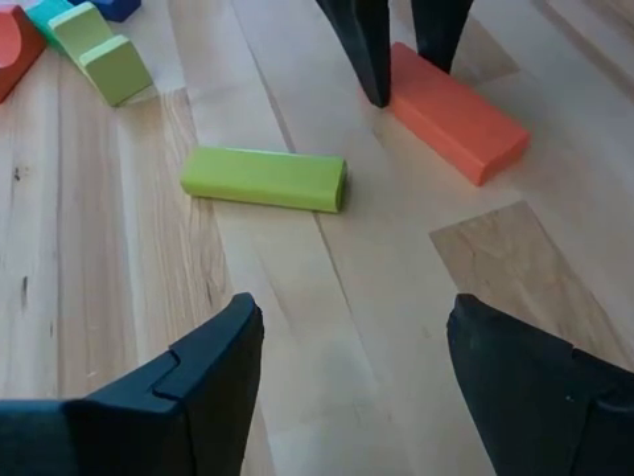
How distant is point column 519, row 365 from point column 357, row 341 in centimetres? Approximately 9.5 centimeters.
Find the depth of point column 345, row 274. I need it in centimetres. Approximately 18.0 centimeters.
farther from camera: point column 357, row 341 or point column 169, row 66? Point column 169, row 66.
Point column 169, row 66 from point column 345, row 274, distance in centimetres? Approximately 18.2 centimeters.
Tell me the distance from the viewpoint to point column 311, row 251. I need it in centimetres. Approximately 18.7 centimeters.
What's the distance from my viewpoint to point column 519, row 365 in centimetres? Approximately 7.3 centimeters.
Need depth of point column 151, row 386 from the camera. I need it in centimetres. Approximately 6.1 centimeters.
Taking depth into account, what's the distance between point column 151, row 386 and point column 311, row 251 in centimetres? Approximately 12.9 centimeters.
